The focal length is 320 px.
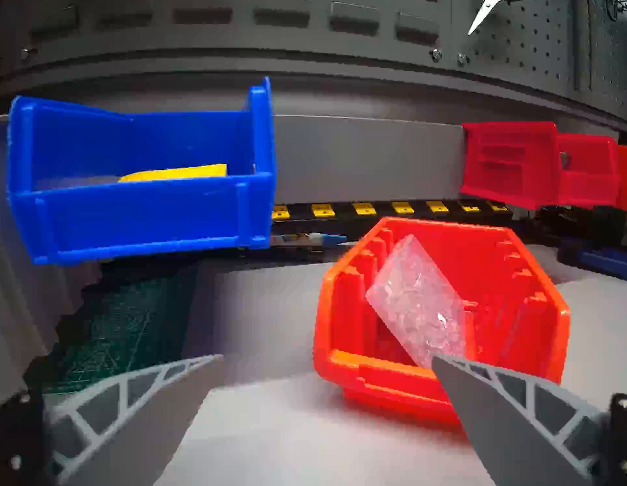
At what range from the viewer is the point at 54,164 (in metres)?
0.133

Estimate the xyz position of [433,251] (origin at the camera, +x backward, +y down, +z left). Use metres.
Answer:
(-0.258, 0.006, -0.100)

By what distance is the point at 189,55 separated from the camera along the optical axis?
0.942 ft

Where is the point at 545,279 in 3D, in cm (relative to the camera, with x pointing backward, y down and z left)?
(-13.9, 1.6, -11.3)

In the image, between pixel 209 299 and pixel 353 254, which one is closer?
pixel 353 254

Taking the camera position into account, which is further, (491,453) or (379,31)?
(379,31)

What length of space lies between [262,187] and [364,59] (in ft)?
0.900

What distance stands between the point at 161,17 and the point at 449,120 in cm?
41.4

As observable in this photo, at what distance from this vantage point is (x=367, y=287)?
0.597ft

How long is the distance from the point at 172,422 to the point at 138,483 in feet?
0.059

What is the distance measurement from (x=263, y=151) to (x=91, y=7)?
28.4 centimetres

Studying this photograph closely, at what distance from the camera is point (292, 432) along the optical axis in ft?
0.469

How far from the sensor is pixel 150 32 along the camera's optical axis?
26.9 cm

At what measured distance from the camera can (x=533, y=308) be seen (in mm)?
126

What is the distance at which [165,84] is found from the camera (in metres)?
0.344

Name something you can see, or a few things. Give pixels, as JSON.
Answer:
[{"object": "orange-red ribbed tool box", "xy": [443, 405]}]

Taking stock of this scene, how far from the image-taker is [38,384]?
0.543ft

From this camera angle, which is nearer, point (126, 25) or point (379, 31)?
point (126, 25)
